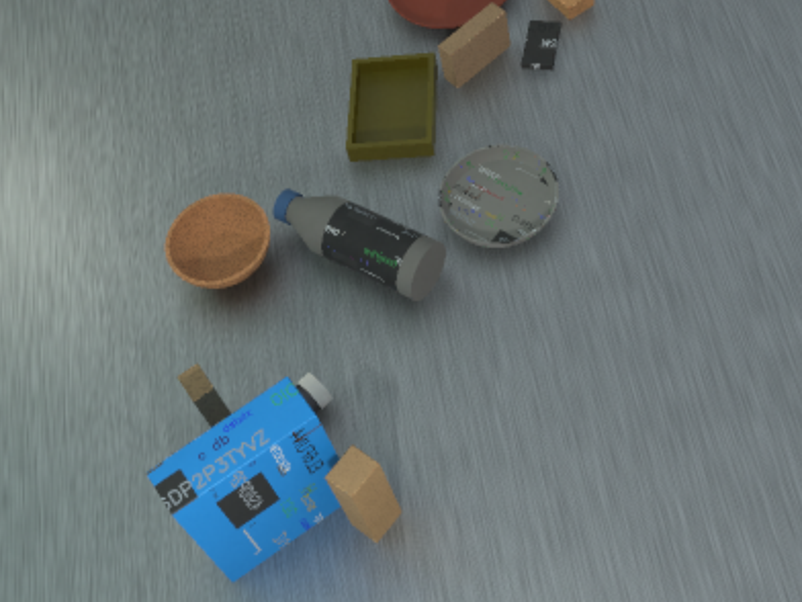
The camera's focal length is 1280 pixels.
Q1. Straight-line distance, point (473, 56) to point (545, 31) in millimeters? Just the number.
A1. 79

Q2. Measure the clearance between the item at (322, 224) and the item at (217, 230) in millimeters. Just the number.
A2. 6

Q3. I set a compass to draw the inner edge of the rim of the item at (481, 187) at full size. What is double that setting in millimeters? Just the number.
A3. 103

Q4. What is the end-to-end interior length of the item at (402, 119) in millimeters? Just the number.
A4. 97

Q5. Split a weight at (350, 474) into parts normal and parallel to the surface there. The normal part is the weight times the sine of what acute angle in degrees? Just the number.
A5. 89

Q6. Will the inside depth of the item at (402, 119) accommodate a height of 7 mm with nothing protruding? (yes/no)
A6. Yes

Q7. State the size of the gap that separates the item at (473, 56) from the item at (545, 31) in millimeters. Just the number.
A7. 15

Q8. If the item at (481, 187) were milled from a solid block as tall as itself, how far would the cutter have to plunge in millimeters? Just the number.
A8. 13

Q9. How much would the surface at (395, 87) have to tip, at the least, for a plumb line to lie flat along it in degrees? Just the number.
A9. 90

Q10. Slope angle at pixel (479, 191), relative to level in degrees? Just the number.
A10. 0

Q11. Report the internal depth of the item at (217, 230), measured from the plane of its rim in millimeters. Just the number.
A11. 31

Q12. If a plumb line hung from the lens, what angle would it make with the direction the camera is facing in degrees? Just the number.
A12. 31

